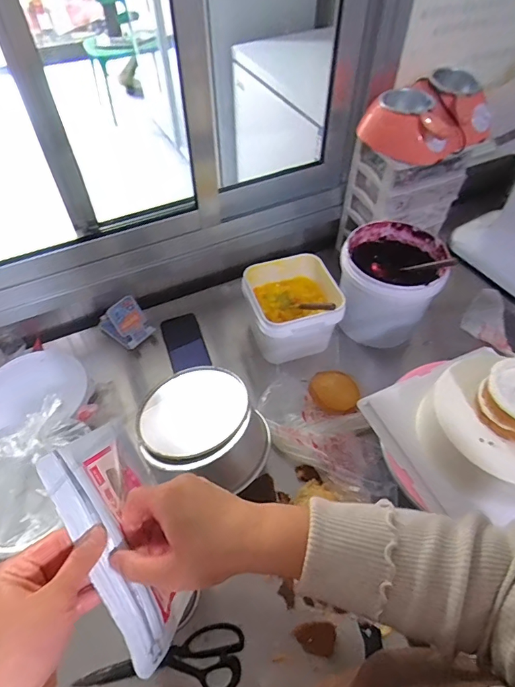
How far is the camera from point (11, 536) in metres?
0.620

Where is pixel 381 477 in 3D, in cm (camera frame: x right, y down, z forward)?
(20.2, 21.8, 70.8)

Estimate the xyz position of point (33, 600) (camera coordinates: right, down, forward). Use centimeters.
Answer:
(-15.4, 17.6, 29.8)

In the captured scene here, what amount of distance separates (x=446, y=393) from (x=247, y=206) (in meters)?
0.902

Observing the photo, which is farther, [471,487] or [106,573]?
[471,487]

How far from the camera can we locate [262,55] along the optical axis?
164.8 centimetres

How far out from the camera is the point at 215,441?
2.141ft

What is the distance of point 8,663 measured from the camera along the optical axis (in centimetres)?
27.4

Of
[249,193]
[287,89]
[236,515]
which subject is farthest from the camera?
[287,89]

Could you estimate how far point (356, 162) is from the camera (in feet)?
3.022

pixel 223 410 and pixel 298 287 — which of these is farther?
pixel 298 287

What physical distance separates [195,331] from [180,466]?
0.346 metres

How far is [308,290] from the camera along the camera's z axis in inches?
35.68

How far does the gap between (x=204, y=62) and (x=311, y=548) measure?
2086mm

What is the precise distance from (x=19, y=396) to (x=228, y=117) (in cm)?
169.6

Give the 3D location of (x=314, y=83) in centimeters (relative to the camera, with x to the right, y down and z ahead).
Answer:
(18.6, -85.0, 142.3)

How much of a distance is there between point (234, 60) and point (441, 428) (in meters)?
1.829

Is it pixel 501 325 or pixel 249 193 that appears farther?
pixel 249 193

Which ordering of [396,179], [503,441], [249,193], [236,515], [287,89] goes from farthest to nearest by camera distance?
[287,89]
[249,193]
[396,179]
[503,441]
[236,515]

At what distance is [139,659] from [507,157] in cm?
109.9

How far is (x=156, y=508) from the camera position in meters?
0.347

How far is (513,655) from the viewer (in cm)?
29.0

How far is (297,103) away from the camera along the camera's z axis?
5.153 feet
